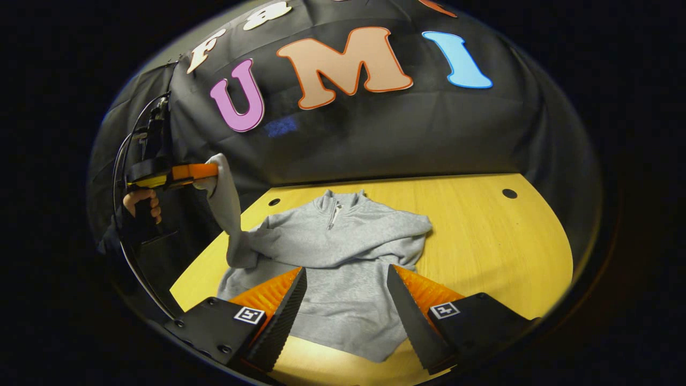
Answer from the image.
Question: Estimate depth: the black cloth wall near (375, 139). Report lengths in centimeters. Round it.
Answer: 51

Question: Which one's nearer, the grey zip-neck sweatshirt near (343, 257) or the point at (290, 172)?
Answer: grey zip-neck sweatshirt near (343, 257)

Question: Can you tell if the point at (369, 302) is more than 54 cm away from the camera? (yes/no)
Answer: no

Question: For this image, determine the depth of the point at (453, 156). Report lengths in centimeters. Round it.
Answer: 46

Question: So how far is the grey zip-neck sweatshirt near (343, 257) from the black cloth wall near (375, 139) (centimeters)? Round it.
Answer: 40

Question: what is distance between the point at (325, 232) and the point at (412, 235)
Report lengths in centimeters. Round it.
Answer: 21

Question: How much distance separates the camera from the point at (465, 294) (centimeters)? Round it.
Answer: 19

